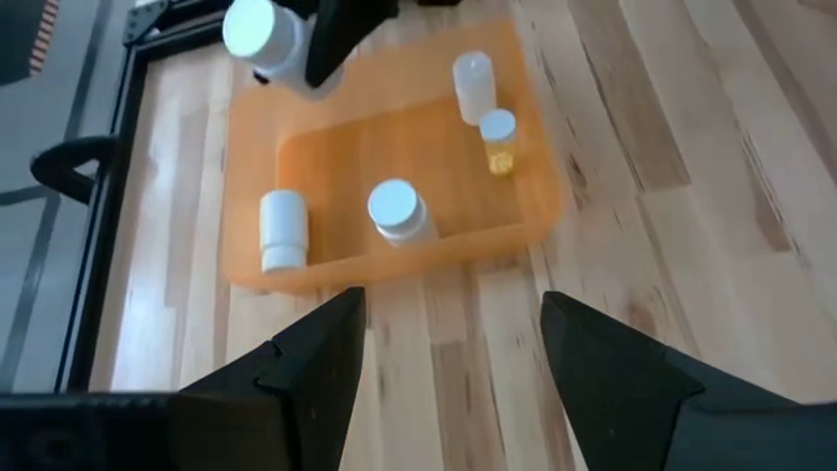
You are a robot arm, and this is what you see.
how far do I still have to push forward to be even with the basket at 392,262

202 mm.

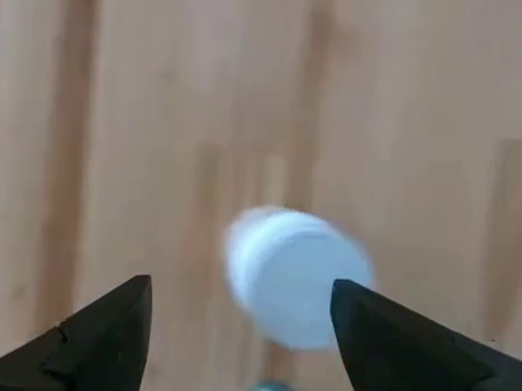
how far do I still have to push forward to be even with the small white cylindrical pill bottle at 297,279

29 mm.

